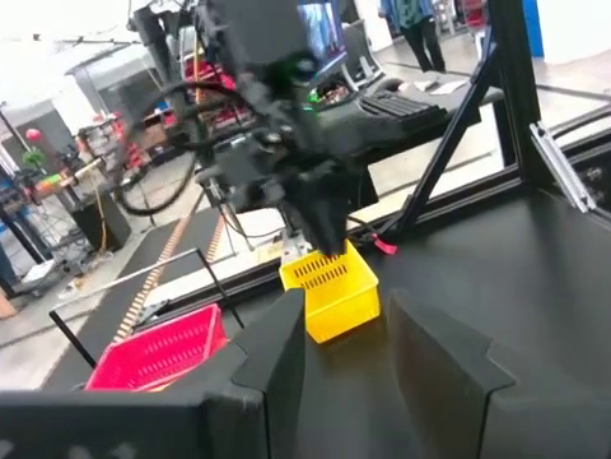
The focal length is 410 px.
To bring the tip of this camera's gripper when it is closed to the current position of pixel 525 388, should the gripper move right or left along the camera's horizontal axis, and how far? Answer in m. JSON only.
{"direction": "right", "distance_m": 0.020}

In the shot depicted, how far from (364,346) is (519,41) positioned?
0.477 meters

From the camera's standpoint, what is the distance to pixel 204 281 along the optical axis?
805 mm

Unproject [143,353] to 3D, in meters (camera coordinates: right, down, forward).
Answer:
(-0.203, 0.155, 0.515)

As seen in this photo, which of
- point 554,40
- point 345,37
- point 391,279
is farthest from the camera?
point 554,40

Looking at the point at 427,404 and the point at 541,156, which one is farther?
the point at 541,156

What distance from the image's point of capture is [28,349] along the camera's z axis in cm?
275.1

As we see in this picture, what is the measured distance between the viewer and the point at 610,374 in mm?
353

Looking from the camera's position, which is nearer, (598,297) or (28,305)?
(598,297)

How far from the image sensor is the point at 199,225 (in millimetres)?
3600

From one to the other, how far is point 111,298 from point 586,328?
3.095 meters

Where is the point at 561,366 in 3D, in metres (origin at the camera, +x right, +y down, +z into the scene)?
(0.239, 0.128, 0.378)

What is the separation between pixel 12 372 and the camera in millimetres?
2545

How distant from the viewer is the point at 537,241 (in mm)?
544

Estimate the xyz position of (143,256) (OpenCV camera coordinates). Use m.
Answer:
(-1.360, 0.229, 3.462)

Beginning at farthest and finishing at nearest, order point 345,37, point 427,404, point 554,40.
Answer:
point 554,40 > point 345,37 > point 427,404

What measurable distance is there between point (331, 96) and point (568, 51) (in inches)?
130.63

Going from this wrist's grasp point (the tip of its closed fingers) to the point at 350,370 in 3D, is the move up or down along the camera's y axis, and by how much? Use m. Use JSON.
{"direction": "down", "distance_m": 0.143}

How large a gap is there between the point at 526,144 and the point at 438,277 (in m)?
0.268

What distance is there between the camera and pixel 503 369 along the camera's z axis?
0.063 m

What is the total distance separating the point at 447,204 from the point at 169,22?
30.58 inches

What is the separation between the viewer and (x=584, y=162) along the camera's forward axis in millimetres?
641

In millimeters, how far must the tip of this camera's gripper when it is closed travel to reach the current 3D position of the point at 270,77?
259

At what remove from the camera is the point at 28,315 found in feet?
10.801

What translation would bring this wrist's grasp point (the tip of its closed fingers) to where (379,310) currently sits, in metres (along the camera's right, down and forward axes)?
(0.085, 0.085, 0.426)

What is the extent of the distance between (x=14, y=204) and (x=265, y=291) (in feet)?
12.319

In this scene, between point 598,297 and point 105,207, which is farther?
point 105,207
